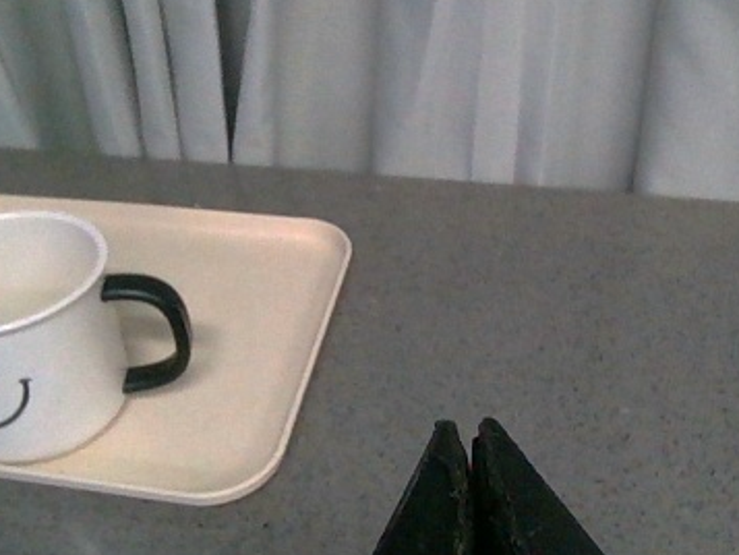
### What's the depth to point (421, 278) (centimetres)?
51.1 centimetres.

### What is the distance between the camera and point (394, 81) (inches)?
22.3 inches.

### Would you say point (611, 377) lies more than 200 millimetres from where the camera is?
Yep.

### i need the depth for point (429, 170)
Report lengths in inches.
23.8 inches.

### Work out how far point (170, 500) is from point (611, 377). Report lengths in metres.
0.230 metres.

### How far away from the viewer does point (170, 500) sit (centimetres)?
37.3 centimetres.

